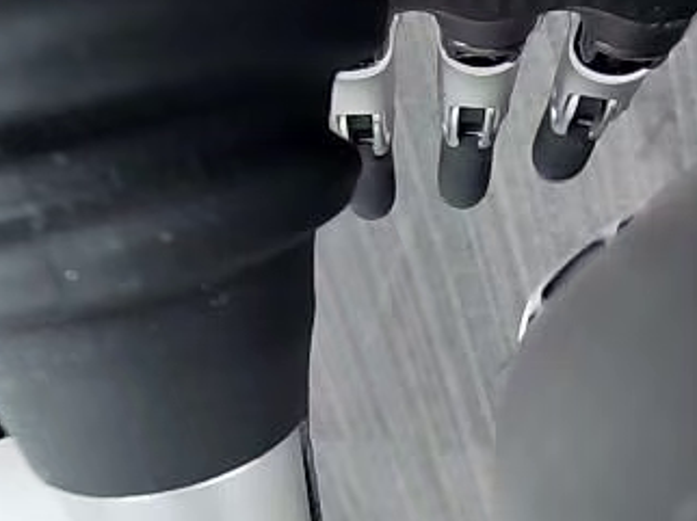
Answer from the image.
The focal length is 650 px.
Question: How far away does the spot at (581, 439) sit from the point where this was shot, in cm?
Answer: Estimated at 12.5 cm.

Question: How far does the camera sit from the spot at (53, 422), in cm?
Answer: The spot at (53, 422) sits about 6.4 cm away.

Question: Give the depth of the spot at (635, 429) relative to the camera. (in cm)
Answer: Looks like 11.7 cm.

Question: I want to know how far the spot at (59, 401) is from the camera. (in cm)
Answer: Its depth is about 6.3 cm.

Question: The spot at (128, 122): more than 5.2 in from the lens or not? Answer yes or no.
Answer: no

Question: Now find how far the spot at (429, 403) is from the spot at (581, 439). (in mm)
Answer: 799 mm

